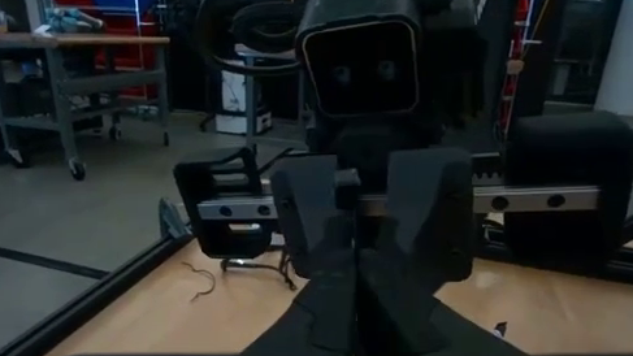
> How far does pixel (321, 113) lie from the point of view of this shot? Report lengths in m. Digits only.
0.188
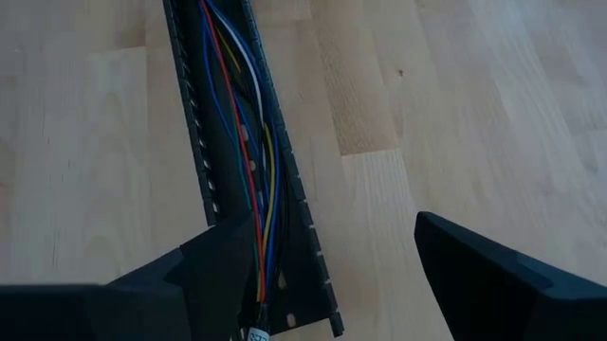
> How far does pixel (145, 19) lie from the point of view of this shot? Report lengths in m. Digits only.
0.245
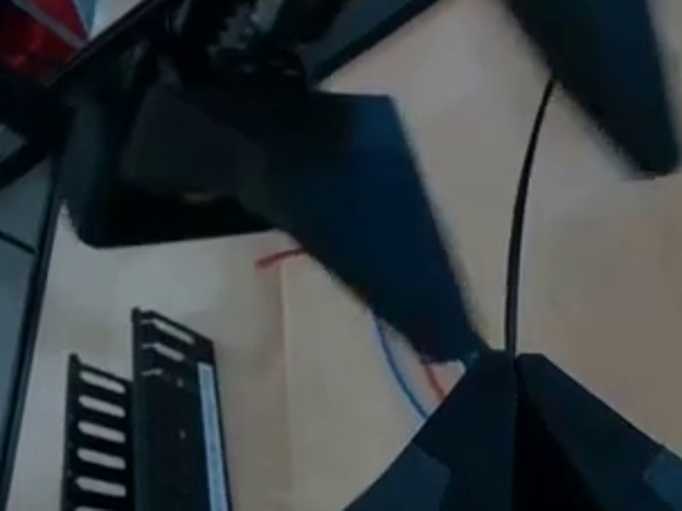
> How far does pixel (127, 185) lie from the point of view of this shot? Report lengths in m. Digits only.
0.175
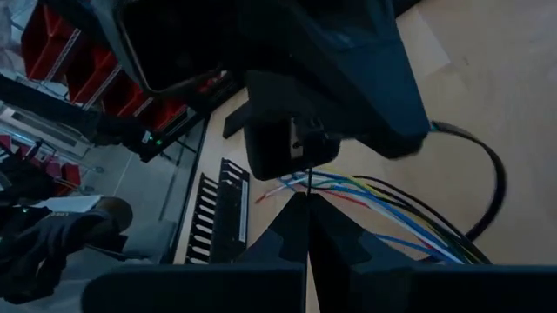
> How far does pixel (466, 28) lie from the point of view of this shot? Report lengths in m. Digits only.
0.270
